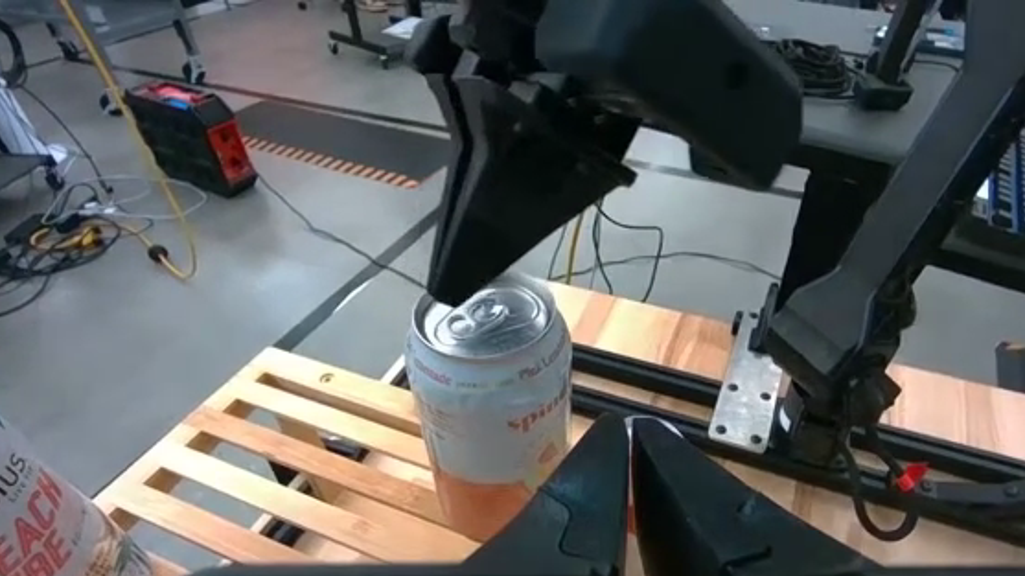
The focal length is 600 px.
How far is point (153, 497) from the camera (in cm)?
30.4
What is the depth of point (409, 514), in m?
0.300
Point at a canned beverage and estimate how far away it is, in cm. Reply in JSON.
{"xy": [488, 348], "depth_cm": 21.5}
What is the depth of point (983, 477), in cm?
49.4
